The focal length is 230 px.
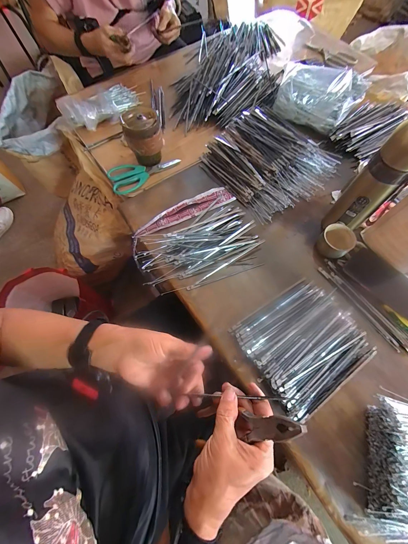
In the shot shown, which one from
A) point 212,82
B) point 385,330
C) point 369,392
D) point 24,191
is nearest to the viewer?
point 369,392

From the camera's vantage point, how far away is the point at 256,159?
0.54 metres

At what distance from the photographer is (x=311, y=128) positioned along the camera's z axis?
2.038 feet

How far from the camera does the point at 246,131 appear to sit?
1.810 feet

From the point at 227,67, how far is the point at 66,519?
3.141 ft

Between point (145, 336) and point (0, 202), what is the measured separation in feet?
4.75

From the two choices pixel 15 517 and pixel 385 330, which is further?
pixel 385 330

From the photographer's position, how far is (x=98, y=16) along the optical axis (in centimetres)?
75.1

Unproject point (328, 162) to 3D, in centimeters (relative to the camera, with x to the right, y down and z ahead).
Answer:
(28.9, -25.6, 52.9)

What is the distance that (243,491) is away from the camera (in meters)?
0.23

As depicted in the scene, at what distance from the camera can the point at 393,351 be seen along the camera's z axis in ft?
1.36

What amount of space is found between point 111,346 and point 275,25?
53.11 inches

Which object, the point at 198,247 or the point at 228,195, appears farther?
the point at 228,195

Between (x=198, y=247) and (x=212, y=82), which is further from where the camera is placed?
(x=212, y=82)

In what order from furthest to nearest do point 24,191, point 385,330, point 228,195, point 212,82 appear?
1. point 24,191
2. point 212,82
3. point 228,195
4. point 385,330

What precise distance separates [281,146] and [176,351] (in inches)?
19.85

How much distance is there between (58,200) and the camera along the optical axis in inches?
47.80

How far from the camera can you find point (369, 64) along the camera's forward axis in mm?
779

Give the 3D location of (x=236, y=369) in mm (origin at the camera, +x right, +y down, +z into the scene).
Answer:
(57, 173, 403)

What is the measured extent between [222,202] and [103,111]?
16.65 inches

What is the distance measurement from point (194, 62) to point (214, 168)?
1.757 feet

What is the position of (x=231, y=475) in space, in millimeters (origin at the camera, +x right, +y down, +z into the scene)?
(28, 204, 228)

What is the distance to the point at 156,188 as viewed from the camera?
0.57m
